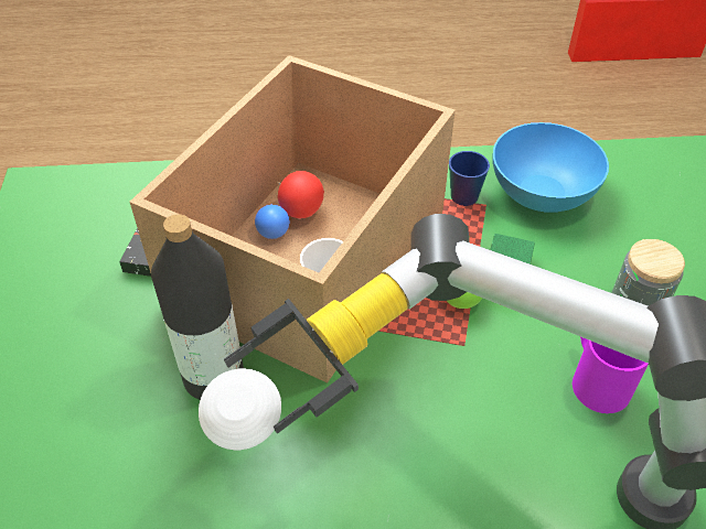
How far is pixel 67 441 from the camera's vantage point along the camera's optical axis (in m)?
1.048

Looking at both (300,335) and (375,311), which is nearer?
(375,311)

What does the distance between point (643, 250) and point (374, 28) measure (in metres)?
1.965

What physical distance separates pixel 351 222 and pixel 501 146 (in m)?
0.307

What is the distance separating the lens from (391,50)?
9.078 feet

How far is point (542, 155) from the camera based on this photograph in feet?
4.620

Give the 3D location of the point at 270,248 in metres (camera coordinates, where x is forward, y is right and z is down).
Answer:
(1.278, -0.136, -0.027)

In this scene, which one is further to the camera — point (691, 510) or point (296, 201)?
point (296, 201)

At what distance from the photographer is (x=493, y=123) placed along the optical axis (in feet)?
8.150

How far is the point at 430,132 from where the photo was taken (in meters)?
1.137

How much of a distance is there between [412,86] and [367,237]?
5.580 ft

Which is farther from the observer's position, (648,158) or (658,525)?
(648,158)

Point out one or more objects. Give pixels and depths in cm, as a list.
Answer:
- jar [650,272]: 110.5 cm
- bowl [548,166]: 140.6 cm
- bottle [194,305]: 93.0 cm
- ball [271,222]: 125.1 cm

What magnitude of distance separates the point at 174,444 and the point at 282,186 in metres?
0.454

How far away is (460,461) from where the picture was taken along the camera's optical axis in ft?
3.363

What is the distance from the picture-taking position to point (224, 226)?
4.146 ft

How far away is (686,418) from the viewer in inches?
31.11

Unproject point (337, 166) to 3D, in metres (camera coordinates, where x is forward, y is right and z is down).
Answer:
(1.376, -0.028, -0.175)
